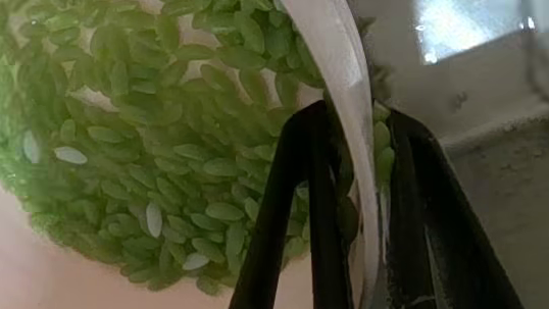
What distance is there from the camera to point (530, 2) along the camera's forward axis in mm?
330

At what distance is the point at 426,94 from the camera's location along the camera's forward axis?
355 mm

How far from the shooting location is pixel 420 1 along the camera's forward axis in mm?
338

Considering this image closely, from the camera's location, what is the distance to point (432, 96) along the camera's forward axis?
355 millimetres

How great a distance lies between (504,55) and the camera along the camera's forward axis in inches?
13.55

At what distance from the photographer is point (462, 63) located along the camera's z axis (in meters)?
0.349

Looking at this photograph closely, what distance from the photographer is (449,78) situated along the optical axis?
0.352m
